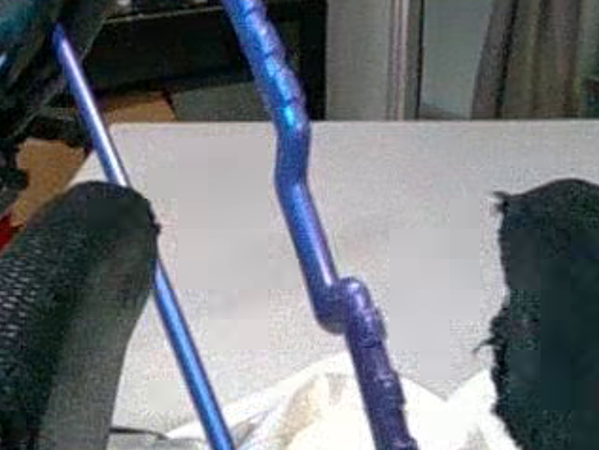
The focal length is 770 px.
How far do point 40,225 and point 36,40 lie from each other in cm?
16.6

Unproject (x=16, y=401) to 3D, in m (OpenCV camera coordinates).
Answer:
(-0.023, 0.014, 0.062)

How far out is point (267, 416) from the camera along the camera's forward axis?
0.40 metres

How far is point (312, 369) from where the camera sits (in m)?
0.50

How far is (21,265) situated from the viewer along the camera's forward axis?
7.4 centimetres

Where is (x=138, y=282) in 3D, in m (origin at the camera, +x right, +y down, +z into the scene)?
(-0.021, 0.007, 0.098)

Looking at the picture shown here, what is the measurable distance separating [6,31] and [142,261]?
0.16 meters

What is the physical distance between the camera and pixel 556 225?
0.305 feet

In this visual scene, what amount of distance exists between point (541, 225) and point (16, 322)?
0.06 m

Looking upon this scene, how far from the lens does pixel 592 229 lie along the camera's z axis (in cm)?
8.7

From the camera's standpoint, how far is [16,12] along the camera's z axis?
0.22 m

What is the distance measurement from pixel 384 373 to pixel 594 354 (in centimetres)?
3.3

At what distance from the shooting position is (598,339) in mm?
81

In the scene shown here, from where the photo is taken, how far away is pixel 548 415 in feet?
0.30

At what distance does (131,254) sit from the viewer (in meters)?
0.09

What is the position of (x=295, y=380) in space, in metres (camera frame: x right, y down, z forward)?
(-0.003, 0.095, 0.487)
